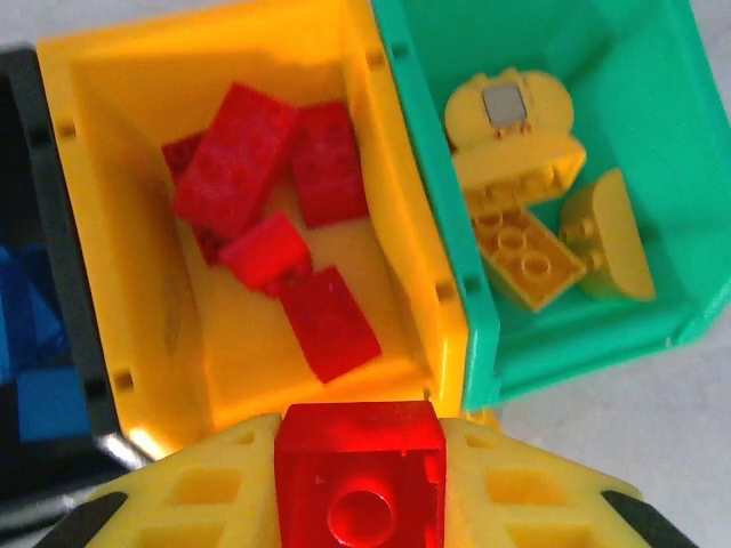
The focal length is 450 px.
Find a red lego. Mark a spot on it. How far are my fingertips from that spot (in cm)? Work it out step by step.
Where the fingertips would meet: pixel (362, 445), depth ~ 9.3 cm
Red lego: pixel (356, 486), depth ~ 7.2 cm
Ahead = object depth - fingertip depth = 7.2 - 9.3 = -2.1 cm
Right of the fingertips ~ -0.1 cm
Down from the fingertips ~ -0.1 cm
Distance = sqrt(ahead**2 + right**2 + down**2) = sqrt((-2.1)**2 + (-0.1)**2 + (-0.1)**2) = 2.1 cm
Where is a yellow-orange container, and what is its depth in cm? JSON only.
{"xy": [69, 172], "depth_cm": 15.3}
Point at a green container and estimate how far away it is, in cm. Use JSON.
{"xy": [674, 147], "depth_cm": 18.8}
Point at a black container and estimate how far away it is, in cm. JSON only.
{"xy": [46, 126], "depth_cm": 15.4}
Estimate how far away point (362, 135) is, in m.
0.198
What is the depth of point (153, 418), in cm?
15.1
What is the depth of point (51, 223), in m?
0.152
